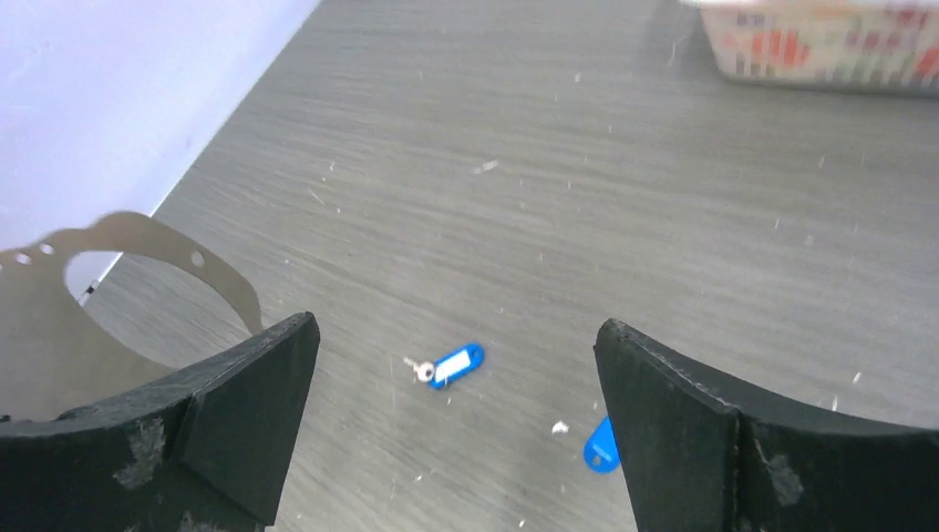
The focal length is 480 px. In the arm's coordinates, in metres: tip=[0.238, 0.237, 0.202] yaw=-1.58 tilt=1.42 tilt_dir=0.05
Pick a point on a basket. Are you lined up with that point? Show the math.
Basket: at (862, 47)
Where the gripper would land, going straight down: (569, 444)
Gap right in the image ≈ 0.221 m
Gap up in the image ≈ 0.215 m
Image right, in the arm's axes = (cos(yaw), sin(yaw)) = (cos(-1.58), sin(-1.58)) = (-0.009, -1.000)
Image up, in the arm's axes = (-sin(yaw), cos(yaw)) = (1.000, -0.009)
Move = gap right * image right + gap up * image up = 0.221 * (-0.009, -1.000) + 0.215 * (1.000, -0.009) = (0.213, -0.223) m
Goal = tip + move = (0.238, 0.237) + (0.213, -0.223) = (0.451, 0.014) m
Length of the move = sqrt(0.213^2 + (-0.223)^2) = 0.308 m
Lined up (within 0.02 m)? 0.308 >= 0.02, so no
